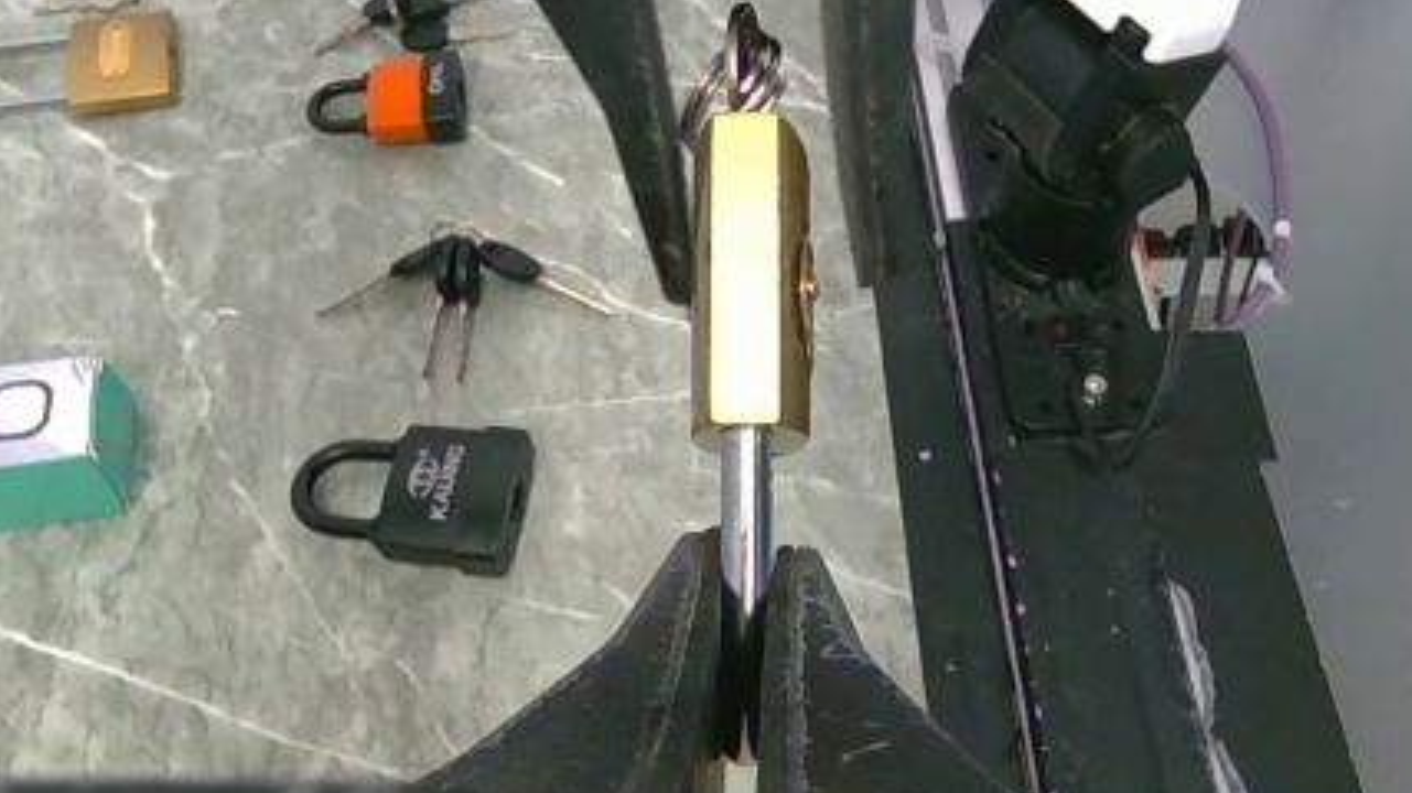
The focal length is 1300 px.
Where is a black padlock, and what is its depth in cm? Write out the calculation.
Pixel: (454, 503)
Opposite edges: (398, 561), (421, 427)
Size in pixels = sqrt((421 - 398)^2 + (561 - 427)^2) = 136 px
Physical size: about 5.2 cm
Distance from the camera = focal length * physical size / size in pixels = 1300 * 5.2 / 136 = 49.7 cm
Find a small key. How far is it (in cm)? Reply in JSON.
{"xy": [424, 256], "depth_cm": 55.7}
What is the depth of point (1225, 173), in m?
0.63
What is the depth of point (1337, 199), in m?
0.62
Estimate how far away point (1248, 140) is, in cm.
64.2
